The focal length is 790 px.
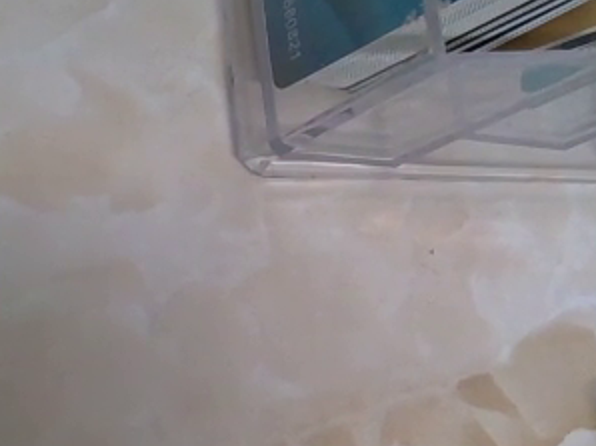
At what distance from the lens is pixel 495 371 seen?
17.0 centimetres

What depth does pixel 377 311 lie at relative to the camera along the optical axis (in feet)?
0.535

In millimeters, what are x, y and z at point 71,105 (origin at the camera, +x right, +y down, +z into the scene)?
(-44, -23, 151)

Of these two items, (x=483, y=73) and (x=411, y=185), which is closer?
(x=483, y=73)

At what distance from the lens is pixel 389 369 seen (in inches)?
6.31

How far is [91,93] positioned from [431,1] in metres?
0.066

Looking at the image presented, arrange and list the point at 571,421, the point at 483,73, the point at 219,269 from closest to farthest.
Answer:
the point at 483,73
the point at 219,269
the point at 571,421

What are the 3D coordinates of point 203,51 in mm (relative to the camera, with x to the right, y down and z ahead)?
(-20, -35, 166)

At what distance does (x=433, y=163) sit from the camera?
180mm

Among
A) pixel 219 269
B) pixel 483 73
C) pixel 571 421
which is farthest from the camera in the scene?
pixel 571 421

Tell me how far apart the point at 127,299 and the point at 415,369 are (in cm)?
6.1

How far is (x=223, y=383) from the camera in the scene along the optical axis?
0.479 feet

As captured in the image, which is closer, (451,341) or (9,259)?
(9,259)

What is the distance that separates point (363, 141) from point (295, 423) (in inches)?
2.43

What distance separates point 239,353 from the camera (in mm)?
149

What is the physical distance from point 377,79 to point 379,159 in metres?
0.022

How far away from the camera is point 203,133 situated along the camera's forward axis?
0.160 meters

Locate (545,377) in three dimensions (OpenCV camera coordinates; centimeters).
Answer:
(5.4, 3.4, 17.4)

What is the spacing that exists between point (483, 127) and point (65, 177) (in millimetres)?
83

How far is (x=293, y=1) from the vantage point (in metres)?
0.159

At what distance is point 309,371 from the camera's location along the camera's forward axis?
0.153 m
